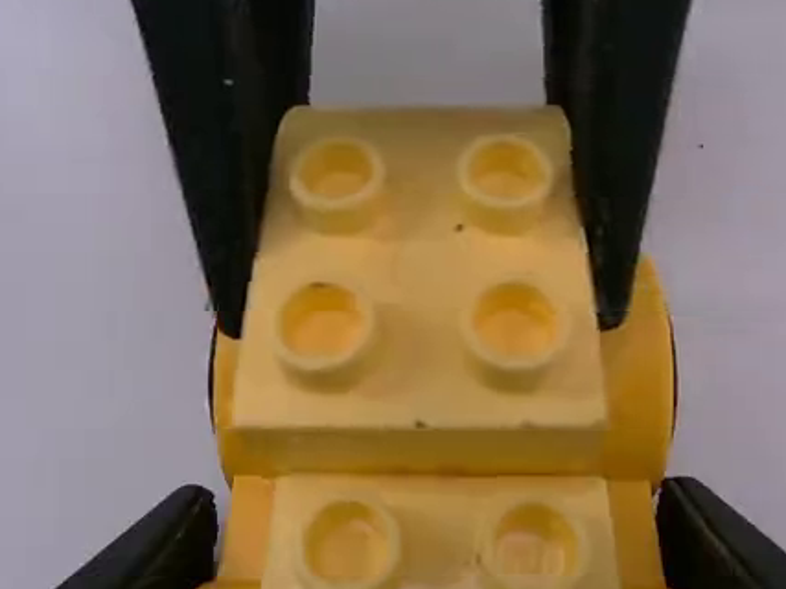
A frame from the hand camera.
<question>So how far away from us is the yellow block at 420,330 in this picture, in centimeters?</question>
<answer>~7 cm.</answer>
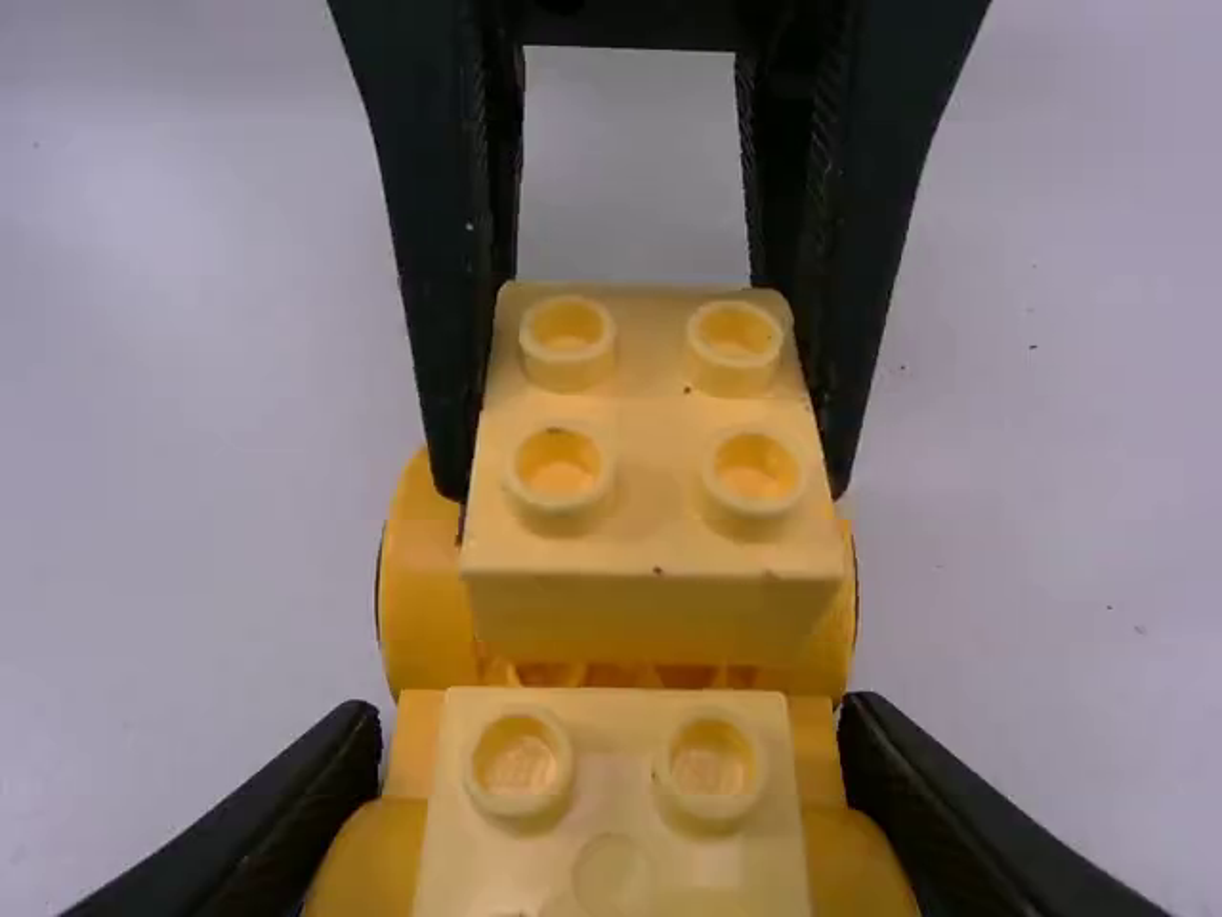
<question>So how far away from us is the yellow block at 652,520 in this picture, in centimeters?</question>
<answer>~6 cm.</answer>
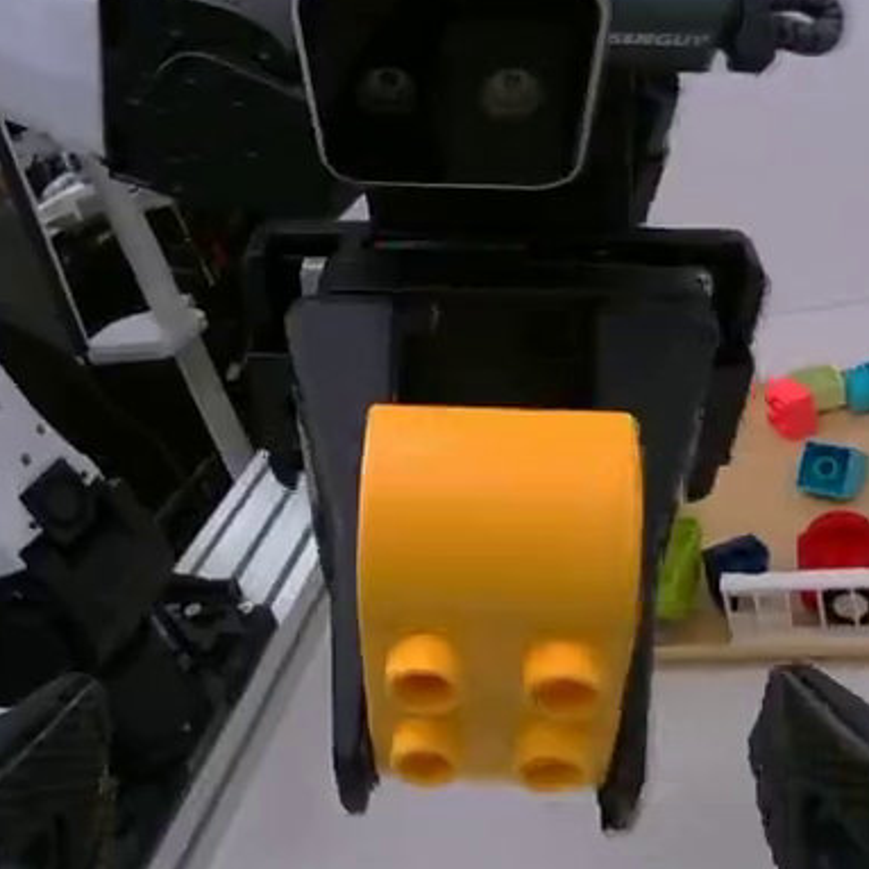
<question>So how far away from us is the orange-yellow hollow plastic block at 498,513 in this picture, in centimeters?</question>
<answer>~10 cm.</answer>
